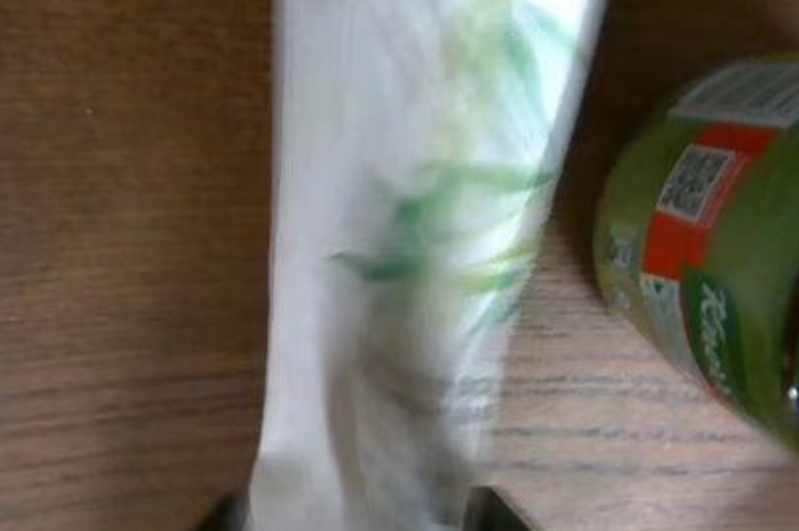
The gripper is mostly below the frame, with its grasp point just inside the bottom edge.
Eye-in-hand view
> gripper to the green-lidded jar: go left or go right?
Right.
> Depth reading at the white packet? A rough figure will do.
Approx. 107 mm.
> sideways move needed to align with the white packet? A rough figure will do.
Right by 13 mm.
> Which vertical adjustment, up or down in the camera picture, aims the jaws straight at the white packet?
Up.
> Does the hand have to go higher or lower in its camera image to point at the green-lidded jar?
Up.
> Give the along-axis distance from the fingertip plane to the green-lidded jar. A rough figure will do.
Approx. 5 mm.
